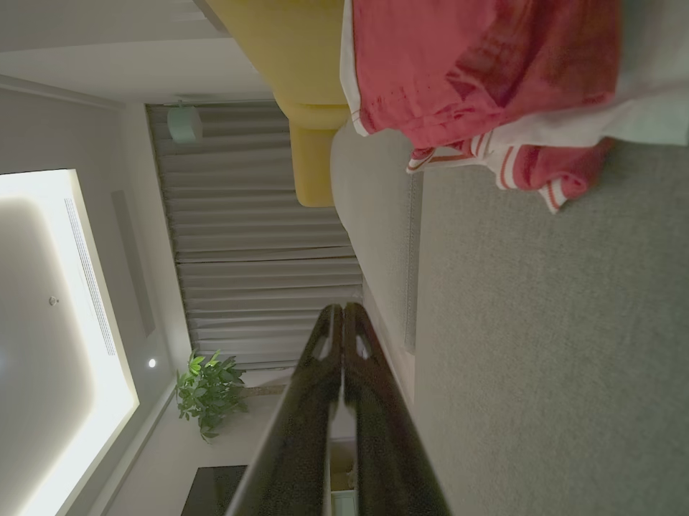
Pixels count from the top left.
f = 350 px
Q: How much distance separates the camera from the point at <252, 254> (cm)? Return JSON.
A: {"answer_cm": 383.5}
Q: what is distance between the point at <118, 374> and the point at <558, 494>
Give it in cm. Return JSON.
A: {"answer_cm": 375.0}
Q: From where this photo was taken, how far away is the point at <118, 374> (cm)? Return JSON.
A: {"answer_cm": 308.1}
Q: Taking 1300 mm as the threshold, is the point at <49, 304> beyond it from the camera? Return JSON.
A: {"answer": true}
